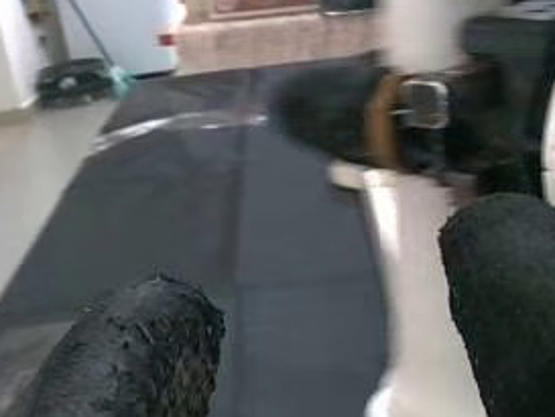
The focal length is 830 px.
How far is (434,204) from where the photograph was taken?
0.220 meters

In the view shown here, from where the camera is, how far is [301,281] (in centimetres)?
44.0

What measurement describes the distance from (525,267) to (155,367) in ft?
0.122

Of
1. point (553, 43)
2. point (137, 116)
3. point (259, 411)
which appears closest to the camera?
point (553, 43)

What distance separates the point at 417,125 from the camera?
0.639ft

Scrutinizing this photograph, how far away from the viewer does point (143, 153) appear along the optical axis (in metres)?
0.671

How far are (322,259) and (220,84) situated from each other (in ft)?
1.365

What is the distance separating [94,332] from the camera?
7.8cm

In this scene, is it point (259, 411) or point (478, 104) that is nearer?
point (478, 104)

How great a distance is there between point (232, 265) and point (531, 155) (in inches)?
11.61

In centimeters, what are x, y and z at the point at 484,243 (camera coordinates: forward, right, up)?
(9.1, 2.3, -0.4)

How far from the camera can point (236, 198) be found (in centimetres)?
55.9

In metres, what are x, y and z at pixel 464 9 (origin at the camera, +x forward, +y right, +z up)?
(0.199, 0.045, 0.048)

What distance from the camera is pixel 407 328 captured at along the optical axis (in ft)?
0.819

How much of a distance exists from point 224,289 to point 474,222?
35.3 cm

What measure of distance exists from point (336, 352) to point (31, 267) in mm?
225

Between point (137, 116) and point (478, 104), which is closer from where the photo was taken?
point (478, 104)

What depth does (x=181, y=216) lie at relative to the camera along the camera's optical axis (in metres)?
0.543

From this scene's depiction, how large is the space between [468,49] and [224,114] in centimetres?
54.4

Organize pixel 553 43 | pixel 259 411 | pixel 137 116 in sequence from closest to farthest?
pixel 553 43, pixel 259 411, pixel 137 116

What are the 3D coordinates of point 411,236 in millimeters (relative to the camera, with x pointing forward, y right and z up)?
(230, 38, -8)

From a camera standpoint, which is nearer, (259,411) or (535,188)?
(535,188)

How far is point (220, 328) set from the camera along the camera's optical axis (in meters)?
0.108
